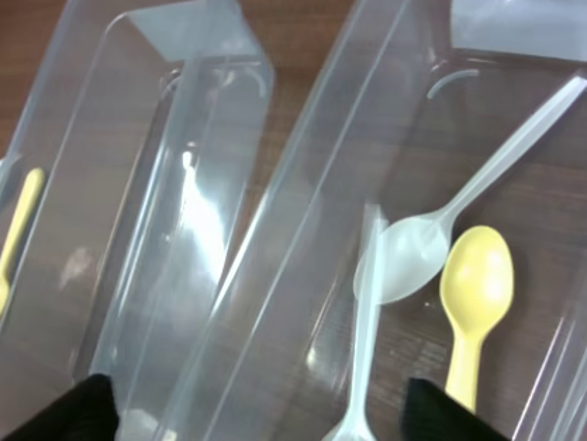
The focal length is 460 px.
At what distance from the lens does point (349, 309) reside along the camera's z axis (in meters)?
0.27

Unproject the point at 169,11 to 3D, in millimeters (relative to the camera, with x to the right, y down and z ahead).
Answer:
(-87, -145, 314)

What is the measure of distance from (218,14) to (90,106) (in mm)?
114

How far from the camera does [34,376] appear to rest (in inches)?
13.42

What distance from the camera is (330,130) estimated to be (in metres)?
0.23

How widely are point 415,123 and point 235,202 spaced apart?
0.426 ft

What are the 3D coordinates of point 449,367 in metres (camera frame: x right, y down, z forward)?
(0.080, 0.076, 0.240)

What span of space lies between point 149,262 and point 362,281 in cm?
16.0

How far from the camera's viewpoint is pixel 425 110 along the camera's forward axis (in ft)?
0.96

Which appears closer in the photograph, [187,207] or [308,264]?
[308,264]

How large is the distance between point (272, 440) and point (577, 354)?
16.4 cm

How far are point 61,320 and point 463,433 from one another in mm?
353

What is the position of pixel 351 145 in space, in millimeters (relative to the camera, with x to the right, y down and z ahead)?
(37, -48, 302)

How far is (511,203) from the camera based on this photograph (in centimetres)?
25.6

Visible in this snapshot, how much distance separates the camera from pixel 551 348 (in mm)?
228

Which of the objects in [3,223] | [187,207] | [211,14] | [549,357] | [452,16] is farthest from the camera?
[3,223]

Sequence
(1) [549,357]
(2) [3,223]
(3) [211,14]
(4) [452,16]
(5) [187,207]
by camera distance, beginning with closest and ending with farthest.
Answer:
(1) [549,357], (4) [452,16], (3) [211,14], (5) [187,207], (2) [3,223]

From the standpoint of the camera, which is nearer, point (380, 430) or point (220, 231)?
point (380, 430)

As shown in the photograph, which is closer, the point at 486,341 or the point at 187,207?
the point at 486,341

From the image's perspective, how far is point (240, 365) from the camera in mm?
282

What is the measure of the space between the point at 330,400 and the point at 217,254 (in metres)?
0.12

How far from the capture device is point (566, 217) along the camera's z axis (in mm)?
244

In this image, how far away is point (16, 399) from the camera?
341mm
